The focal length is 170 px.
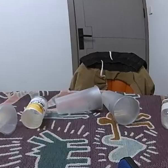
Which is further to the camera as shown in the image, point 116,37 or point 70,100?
point 116,37

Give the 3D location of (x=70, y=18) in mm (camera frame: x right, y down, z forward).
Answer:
(-117, -736, 1819)

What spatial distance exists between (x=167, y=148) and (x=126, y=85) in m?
0.869

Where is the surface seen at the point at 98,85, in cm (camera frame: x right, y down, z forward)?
(10.6, 1.0, 126.9)

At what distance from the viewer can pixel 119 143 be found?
1.307 feet

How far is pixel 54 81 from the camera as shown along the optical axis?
198.4 centimetres

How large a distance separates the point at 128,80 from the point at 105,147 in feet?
2.876

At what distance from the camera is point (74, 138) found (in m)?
0.422

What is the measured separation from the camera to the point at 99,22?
183.6 centimetres

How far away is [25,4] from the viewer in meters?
1.765

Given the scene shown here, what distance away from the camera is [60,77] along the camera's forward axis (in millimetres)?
1978

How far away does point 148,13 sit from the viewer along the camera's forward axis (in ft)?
5.691

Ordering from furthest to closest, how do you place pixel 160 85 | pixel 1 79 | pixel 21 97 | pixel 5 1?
1. pixel 1 79
2. pixel 5 1
3. pixel 160 85
4. pixel 21 97

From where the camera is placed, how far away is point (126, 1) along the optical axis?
1779 millimetres

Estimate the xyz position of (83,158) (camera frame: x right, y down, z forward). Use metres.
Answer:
(0.003, 0.158, 0.341)

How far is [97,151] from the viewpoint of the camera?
368mm

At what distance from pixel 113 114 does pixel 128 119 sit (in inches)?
2.08

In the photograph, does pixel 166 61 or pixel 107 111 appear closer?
pixel 107 111

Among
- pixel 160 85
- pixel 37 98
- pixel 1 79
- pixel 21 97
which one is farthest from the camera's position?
pixel 1 79

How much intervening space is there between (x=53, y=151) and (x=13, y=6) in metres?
1.920

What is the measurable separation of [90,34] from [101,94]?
1.391m

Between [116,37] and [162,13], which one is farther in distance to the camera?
[116,37]

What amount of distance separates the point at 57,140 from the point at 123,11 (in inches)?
70.14
